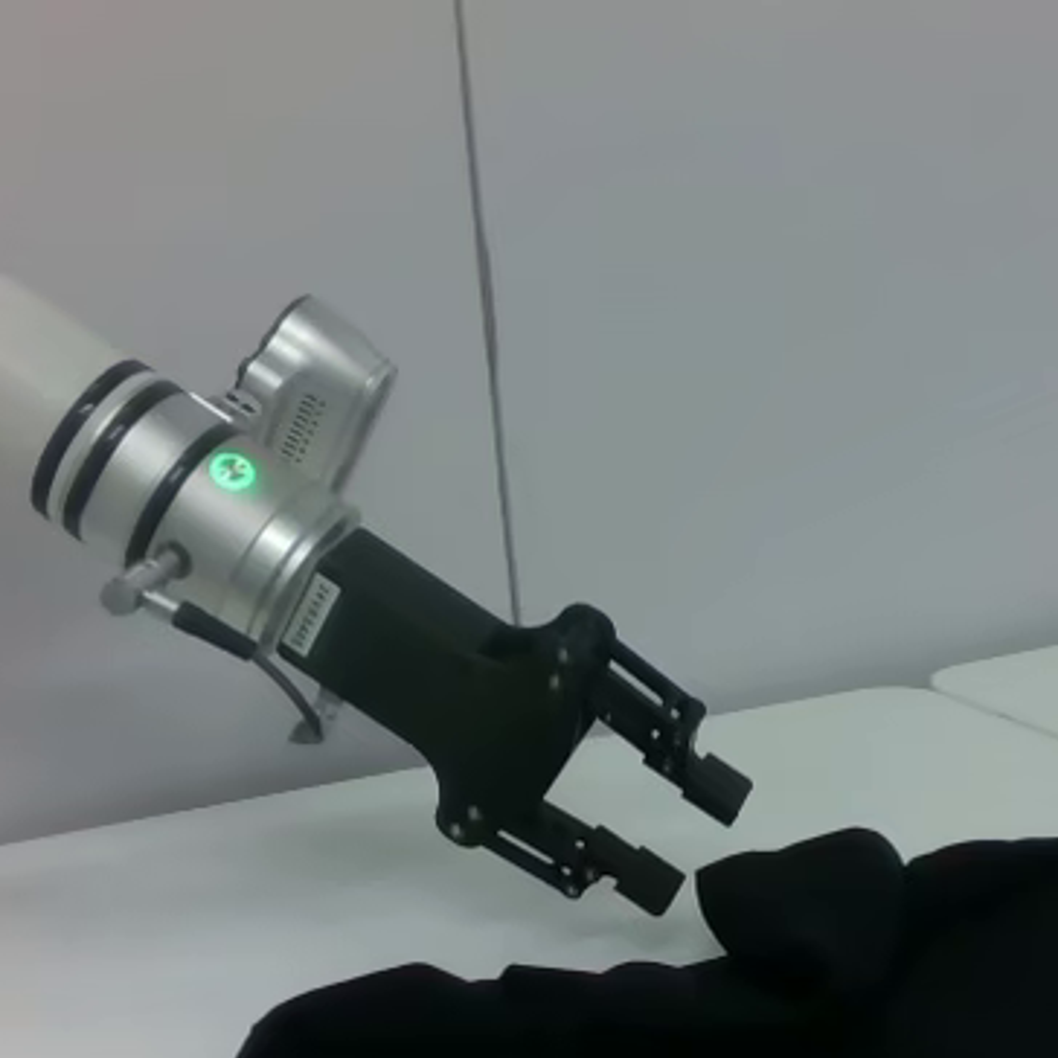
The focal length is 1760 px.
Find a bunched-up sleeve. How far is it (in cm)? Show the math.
Pixel: (809, 899)
Edge pixels: (704, 914), (899, 914)
Size in the image = 899 - 704 = 195 px
Physical size: about 6.1 cm
Distance from the camera = focal length * physical size / size in the image = 1760 * 6.1 / 195 = 55.1 cm
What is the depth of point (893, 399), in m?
0.86
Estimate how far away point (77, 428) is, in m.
0.53
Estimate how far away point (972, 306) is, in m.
0.87
